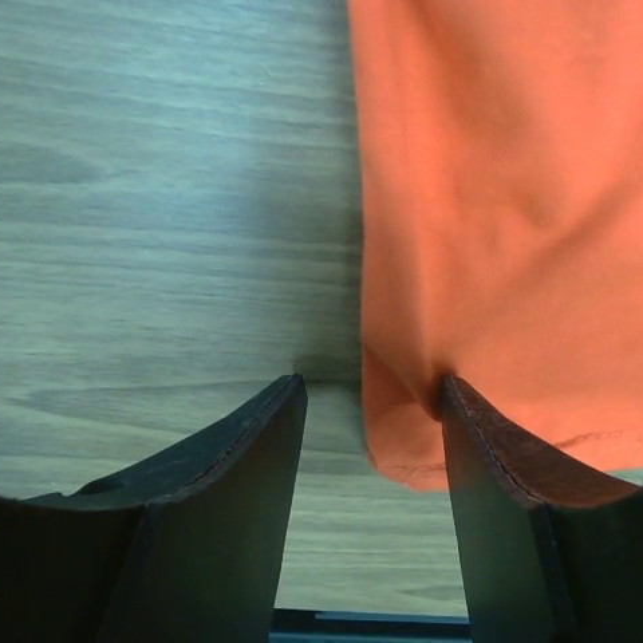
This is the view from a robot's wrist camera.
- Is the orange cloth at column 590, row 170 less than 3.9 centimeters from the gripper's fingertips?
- No.
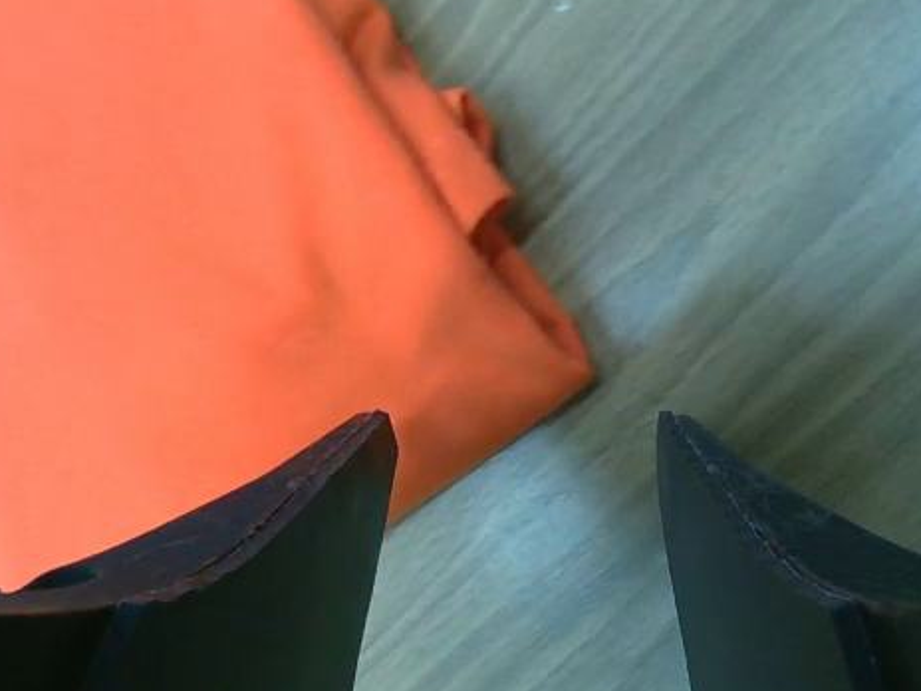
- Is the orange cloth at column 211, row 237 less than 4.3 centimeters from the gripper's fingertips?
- No.
